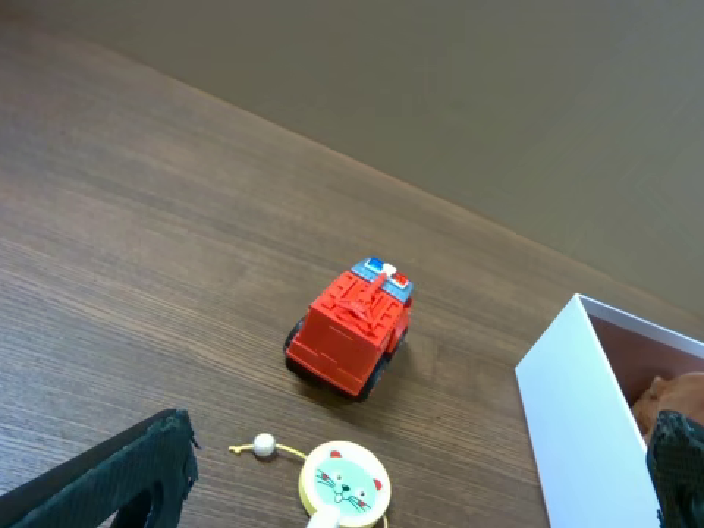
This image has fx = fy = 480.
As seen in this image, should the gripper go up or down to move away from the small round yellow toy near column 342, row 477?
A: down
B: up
B: up
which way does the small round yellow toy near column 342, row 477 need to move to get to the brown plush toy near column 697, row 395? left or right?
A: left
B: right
B: right
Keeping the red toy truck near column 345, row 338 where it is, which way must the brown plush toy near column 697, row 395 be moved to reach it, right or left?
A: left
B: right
A: left
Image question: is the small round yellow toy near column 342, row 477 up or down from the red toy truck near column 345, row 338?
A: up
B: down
B: down
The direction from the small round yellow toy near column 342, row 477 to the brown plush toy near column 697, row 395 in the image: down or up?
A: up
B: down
A: up
